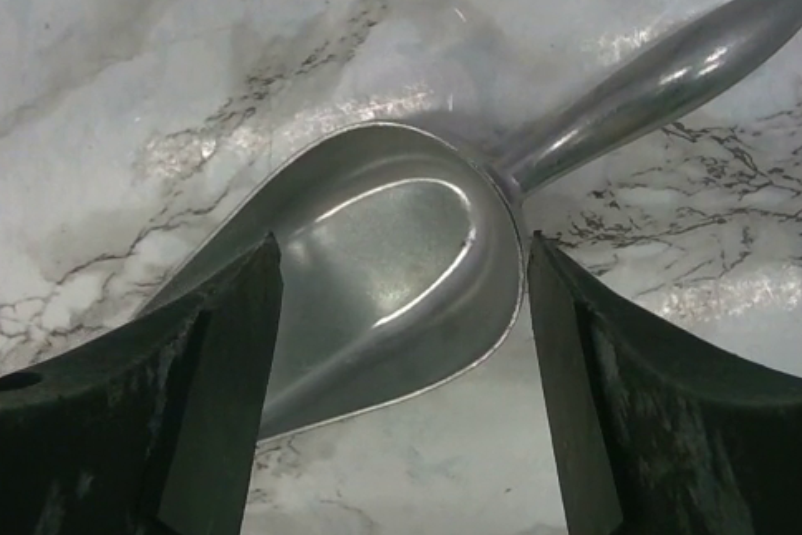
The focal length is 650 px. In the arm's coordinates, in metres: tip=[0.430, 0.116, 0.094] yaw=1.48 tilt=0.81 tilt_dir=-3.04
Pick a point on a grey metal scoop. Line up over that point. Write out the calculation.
Grey metal scoop: pixel (398, 229)
Spot straight below the gripper: (455, 213)
Gap right in the image ≈ -0.020 m
Gap up in the image ≈ -0.006 m
Image right, in the arm's axes = (cos(yaw), sin(yaw)) = (cos(1.48), sin(1.48)) = (0.091, 0.996)
Image up, in the arm's axes = (-sin(yaw), cos(yaw)) = (-0.996, 0.091)
Move = gap right × image right + gap up × image up = -0.020 × (0.091, 0.996) + (-0.006) × (-0.996, 0.091) = (0.004, -0.020) m
Target = tip + move = (0.430, 0.116) + (0.004, -0.020) = (0.434, 0.096) m
Distance to move = √(0.004² + (-0.020)²) = 0.02040 m
Lined up before moving (within 0.02 m)? 0.02040 ≥ 0.02, so no
